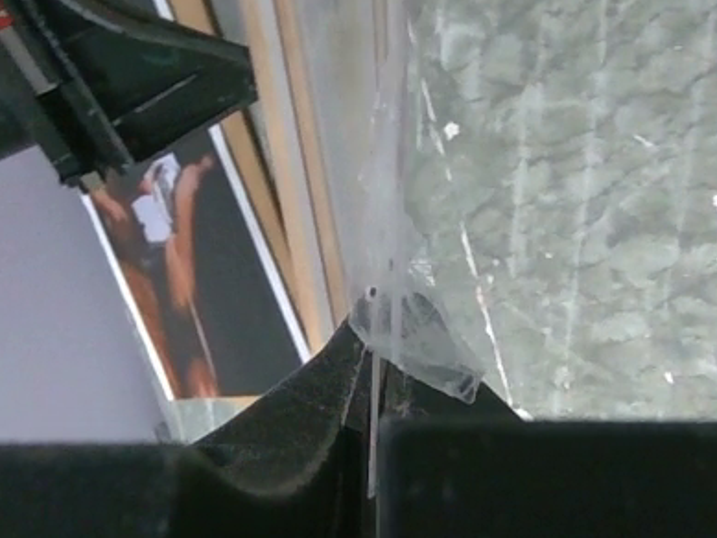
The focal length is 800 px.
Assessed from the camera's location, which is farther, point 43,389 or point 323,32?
point 43,389

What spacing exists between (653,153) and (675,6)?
0.045 meters

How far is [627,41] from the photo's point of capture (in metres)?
0.224

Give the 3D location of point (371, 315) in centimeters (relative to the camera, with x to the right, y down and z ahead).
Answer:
(0.2, 0.7, 12.4)

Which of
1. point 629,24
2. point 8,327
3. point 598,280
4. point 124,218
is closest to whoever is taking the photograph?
point 629,24

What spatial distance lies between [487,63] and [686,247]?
0.093 m

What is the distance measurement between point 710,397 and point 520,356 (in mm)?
84

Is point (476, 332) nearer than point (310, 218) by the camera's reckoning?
Yes

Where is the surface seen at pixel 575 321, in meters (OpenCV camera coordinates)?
(0.079, 0.019, 0.286)

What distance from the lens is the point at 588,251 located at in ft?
0.880

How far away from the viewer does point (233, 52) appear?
36.1 cm

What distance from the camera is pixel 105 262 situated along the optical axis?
76.3cm

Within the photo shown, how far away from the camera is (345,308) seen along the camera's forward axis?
41.3cm

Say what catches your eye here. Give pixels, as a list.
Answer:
- clear sheet [432, 349]

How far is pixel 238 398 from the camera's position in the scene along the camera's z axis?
0.597 meters

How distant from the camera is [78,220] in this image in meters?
0.745

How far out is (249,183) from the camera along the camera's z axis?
0.449 meters
